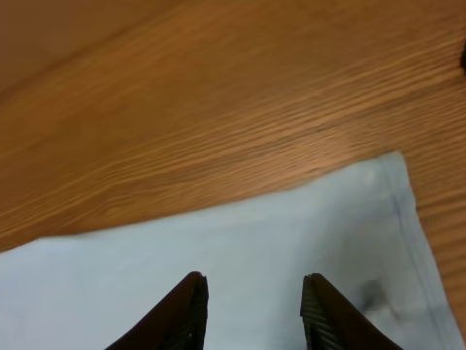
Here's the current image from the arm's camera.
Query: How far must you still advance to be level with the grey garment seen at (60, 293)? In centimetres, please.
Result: 15.6
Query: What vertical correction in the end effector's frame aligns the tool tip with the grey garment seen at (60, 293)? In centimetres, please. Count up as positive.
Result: -16.2
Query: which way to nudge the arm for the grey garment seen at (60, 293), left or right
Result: left
